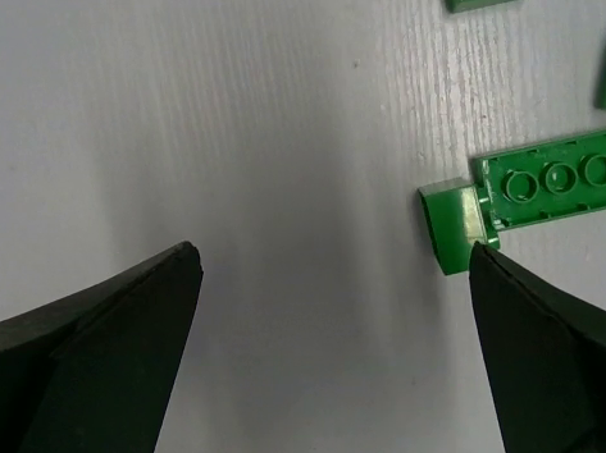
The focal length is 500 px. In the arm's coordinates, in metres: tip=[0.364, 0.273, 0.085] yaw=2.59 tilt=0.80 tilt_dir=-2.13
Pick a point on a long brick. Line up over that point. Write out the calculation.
Long brick: pixel (563, 177)
Going straight down, the gripper lands at: (340, 223)
Error right in the image: about 0.092 m
Error up in the image: about 0.022 m
Image right, in the arm's axes = (cos(yaw), sin(yaw)) = (cos(2.59), sin(2.59)) = (-0.852, 0.524)
Image up, in the arm's axes = (-sin(yaw), cos(yaw)) = (-0.524, -0.852)
Move = error right * image right + error up * image up = 0.092 * (-0.852, 0.524) + 0.022 * (-0.524, -0.852) = (-0.090, 0.029) m
New position = tip + move = (0.364, 0.273) + (-0.090, 0.029) = (0.274, 0.302) m
Distance to move = sqrt((-0.090)^2 + 0.029^2) = 0.095 m
Lined up before moving (within 0.02 m)? 0.095 >= 0.02, so no
